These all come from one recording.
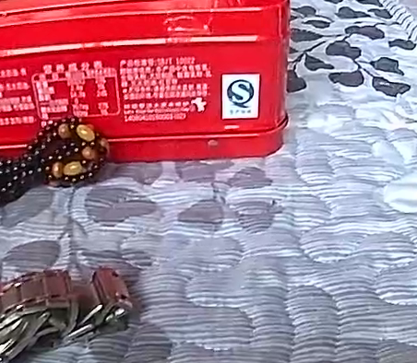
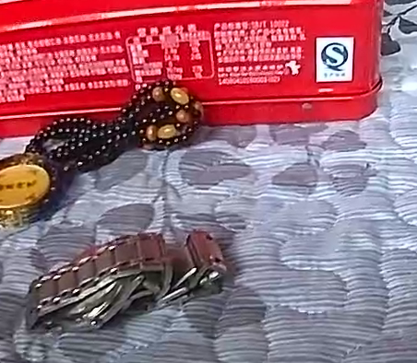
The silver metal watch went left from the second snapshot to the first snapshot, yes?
Yes.

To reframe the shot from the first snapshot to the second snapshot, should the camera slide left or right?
Left.

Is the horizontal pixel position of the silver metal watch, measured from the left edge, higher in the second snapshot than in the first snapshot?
Yes.

